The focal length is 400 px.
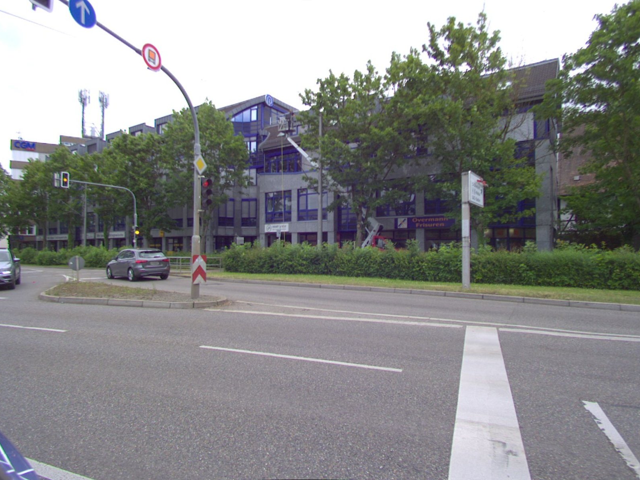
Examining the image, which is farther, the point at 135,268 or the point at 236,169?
the point at 236,169

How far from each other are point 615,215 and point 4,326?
3273cm

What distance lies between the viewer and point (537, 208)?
25.8 m

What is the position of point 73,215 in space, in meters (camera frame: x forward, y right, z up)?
(48.04, -30.21, 2.94)

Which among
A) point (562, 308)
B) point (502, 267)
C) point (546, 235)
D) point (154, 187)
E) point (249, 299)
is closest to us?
point (562, 308)

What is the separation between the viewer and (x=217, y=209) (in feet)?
111

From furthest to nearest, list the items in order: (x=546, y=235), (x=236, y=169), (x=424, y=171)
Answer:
(x=236, y=169) > (x=424, y=171) > (x=546, y=235)

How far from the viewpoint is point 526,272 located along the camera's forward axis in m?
15.2

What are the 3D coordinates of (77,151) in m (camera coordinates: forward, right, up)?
(58.98, -36.43, 12.92)

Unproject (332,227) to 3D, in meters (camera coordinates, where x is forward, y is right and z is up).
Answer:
(32.68, 0.97, 1.04)

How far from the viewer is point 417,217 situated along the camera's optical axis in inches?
1123

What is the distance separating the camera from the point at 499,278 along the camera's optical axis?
52.0 feet

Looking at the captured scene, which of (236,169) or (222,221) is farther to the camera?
(222,221)

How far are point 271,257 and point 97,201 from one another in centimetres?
3021

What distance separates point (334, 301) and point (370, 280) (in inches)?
199

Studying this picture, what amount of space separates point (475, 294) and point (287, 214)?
25.6 meters

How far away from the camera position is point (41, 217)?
50.9 m

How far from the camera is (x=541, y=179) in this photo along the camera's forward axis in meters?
20.5

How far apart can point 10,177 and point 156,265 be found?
6256 cm

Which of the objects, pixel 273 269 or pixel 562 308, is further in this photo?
pixel 273 269

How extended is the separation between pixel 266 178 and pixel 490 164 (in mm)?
20932

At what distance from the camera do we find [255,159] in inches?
1675

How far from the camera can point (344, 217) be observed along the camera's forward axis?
32.7m
